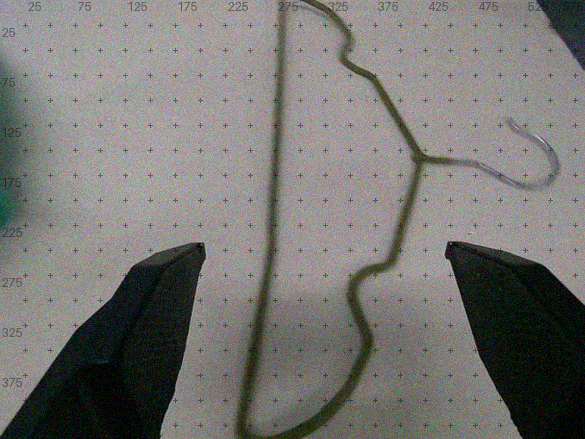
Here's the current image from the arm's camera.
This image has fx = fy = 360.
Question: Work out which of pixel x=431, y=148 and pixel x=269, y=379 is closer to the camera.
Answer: pixel x=269, y=379

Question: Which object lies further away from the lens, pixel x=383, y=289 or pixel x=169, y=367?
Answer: pixel x=383, y=289

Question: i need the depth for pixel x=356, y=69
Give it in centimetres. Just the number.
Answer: 23.4

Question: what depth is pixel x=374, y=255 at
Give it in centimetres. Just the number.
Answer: 17.0

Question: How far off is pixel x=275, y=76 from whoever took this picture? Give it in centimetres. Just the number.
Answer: 21.9

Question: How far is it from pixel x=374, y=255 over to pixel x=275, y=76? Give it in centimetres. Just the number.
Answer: 12.5

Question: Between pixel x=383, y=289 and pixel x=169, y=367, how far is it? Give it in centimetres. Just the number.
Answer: 10.9

